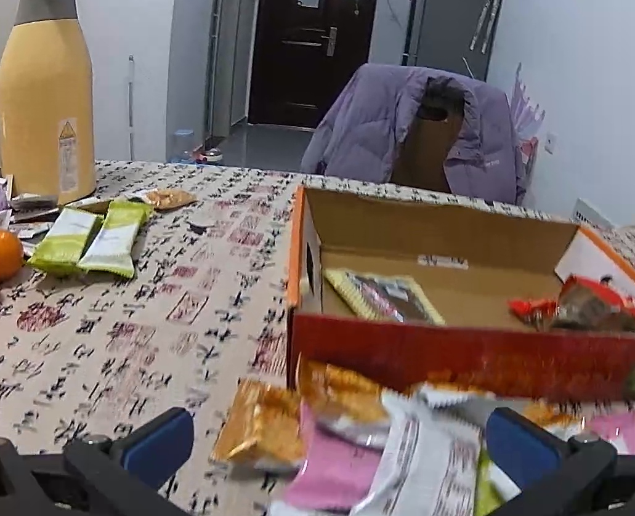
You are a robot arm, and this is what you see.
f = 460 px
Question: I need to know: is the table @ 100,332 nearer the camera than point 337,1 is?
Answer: Yes.

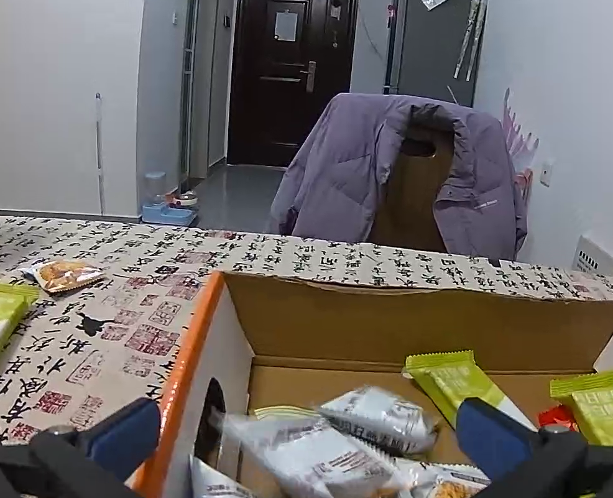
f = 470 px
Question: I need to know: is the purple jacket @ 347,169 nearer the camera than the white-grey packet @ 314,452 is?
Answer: No.

